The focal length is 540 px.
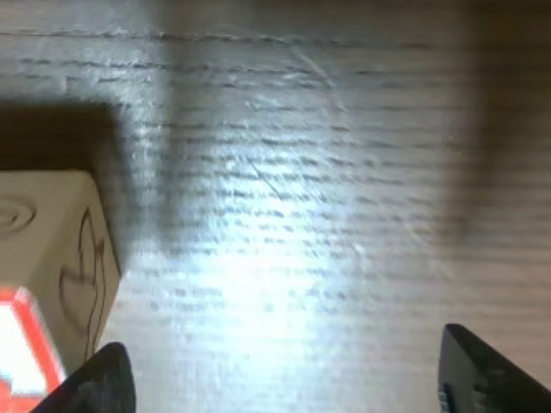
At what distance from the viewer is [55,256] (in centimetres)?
8.4

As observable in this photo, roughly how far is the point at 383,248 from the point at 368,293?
1.3cm

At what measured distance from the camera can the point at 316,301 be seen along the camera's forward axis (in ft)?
0.383

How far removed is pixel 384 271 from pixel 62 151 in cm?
6.7

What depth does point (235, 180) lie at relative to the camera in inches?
3.89

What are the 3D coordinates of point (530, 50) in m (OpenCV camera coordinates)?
(0.040, -0.024, 0.083)

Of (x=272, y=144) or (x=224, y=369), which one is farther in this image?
(x=224, y=369)

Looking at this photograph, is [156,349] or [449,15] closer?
[449,15]

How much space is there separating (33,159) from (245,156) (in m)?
0.039

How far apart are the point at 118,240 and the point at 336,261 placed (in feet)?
0.145

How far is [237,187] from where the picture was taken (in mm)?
99

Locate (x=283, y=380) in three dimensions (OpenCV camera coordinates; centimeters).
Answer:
(0.2, 4.3, 13.3)

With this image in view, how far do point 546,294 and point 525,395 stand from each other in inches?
2.06

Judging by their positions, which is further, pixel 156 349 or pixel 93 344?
pixel 156 349

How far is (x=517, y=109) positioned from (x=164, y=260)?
0.072 metres

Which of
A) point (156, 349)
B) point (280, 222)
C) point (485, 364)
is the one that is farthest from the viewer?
point (156, 349)

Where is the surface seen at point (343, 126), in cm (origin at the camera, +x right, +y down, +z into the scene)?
(1.2, -1.4, 9.1)

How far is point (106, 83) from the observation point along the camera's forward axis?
8.8 cm

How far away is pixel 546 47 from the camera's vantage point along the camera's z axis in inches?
3.24

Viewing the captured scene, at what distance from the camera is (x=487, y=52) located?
3.27 inches

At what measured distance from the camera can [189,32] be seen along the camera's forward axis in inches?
3.24

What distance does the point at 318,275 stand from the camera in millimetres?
112

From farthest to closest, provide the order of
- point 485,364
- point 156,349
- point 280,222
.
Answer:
point 156,349 > point 280,222 > point 485,364
